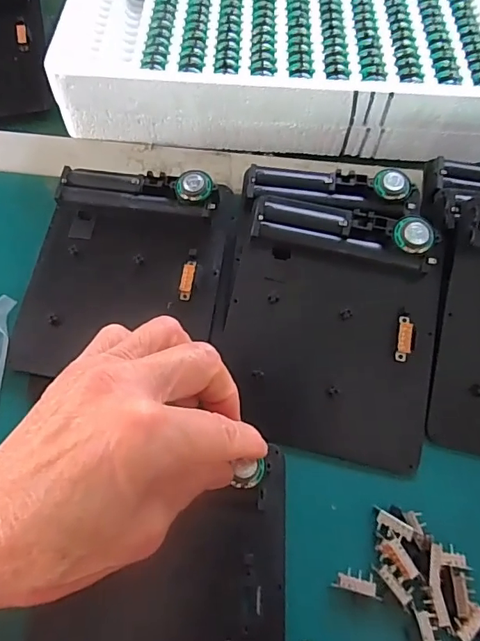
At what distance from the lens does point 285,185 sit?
0.28 meters

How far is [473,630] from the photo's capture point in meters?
0.23

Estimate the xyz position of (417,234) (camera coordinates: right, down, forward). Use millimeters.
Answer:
(94, -46, 255)

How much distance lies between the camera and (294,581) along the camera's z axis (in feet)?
0.77

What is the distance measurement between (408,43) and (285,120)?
108mm

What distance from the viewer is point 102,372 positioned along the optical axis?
7.03 inches

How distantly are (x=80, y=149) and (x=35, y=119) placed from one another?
5.4cm

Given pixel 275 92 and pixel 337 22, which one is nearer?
pixel 275 92

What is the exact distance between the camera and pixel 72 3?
12.54 inches

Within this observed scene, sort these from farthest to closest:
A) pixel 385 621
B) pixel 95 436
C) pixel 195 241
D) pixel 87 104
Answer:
pixel 87 104 > pixel 195 241 > pixel 385 621 > pixel 95 436

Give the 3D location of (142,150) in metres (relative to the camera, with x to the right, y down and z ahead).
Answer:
(-0.073, -0.126, 0.334)

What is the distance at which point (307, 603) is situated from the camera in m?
0.23

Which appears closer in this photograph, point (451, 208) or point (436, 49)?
point (451, 208)

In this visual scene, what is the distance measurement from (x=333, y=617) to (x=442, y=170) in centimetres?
24.7

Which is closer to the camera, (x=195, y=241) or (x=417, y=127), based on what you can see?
(x=195, y=241)

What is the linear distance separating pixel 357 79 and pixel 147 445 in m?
0.28

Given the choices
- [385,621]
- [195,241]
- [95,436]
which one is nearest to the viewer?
[95,436]

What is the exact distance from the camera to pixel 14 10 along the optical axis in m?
0.34

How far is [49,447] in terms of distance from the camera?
0.559 feet

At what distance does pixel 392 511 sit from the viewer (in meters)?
0.24

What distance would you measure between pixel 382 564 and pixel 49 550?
15.4cm

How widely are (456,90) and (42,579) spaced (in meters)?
0.35

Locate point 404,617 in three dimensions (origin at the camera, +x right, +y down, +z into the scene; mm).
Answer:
(71, 129, 232)
